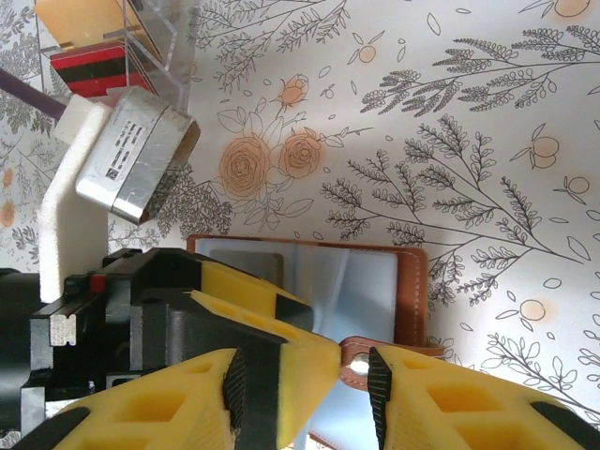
distance camera to point <457, 180> ... 17.1 centimeters
which nearer point <301, 115> vs point <443, 405> ... point <443, 405>
point <248, 254>/point <433, 63> closer to camera ... point <433, 63>
point <188, 18> observed depth ... 26.0 centimeters
depth to point <467, 199> ... 16.9 centimeters
point <467, 199> ↔ point <248, 254> distance ... 12.2 centimeters
point <457, 180> distance from point <301, 115> ... 9.6 centimeters
